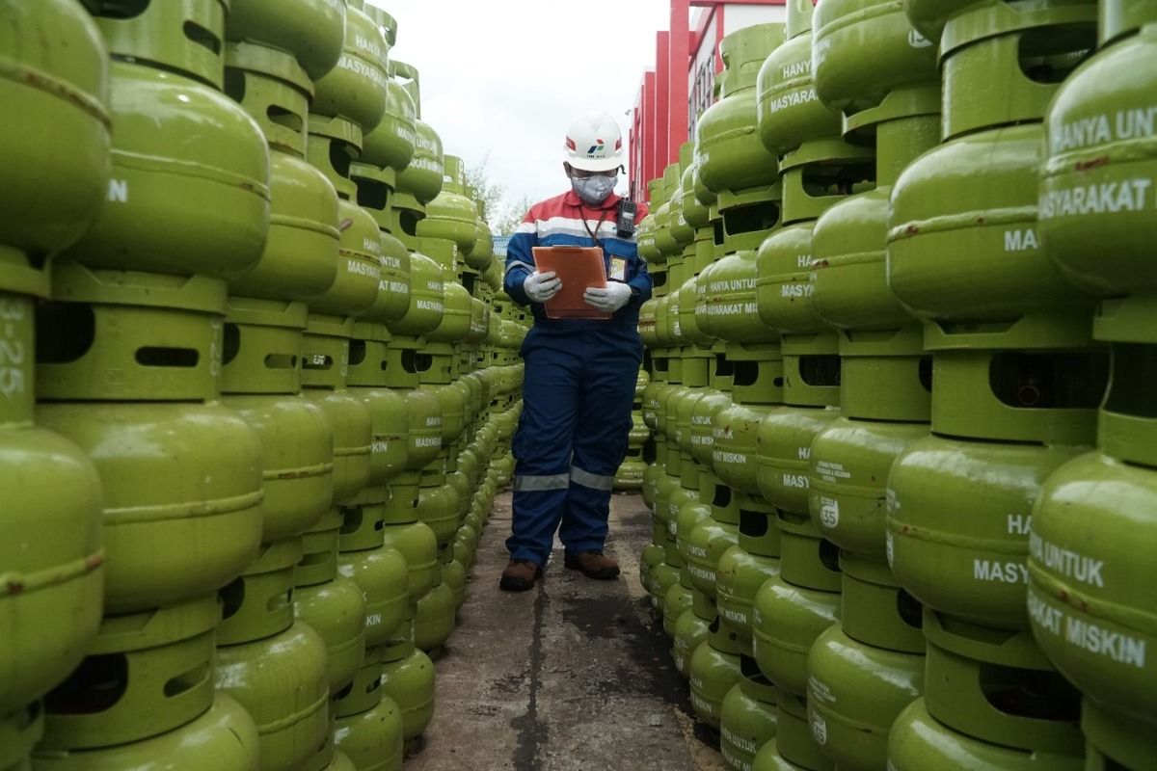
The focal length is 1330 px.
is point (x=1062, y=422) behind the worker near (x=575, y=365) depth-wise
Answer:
No
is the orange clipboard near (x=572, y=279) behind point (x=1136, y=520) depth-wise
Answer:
Yes
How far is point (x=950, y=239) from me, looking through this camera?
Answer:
About 251.5 centimetres from the camera.
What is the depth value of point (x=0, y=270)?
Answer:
I'd say 218.8 centimetres.
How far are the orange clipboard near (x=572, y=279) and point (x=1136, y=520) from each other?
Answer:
That's roughly 261.6 centimetres.
